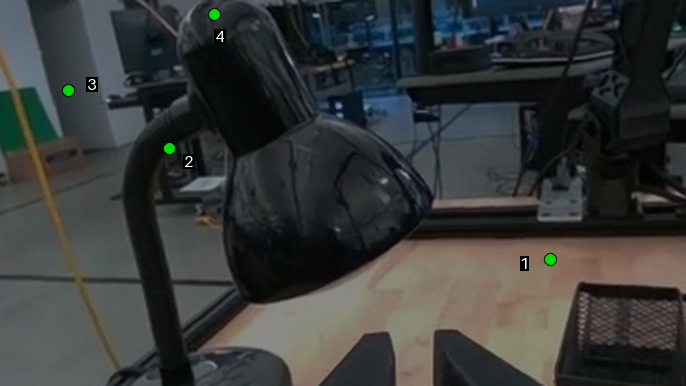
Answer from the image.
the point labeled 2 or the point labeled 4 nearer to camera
the point labeled 4
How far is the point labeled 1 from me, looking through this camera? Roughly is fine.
0.64 m
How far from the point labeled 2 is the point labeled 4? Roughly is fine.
0.09 m
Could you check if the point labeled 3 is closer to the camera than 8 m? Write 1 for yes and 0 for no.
1
